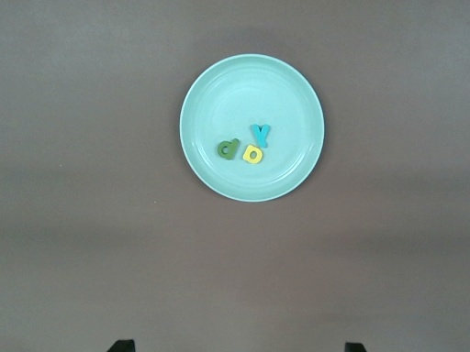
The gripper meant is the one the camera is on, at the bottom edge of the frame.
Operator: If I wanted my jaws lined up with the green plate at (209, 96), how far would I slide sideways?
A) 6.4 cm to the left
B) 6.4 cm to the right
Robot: A)
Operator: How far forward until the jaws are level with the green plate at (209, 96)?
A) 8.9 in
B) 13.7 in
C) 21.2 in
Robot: B)
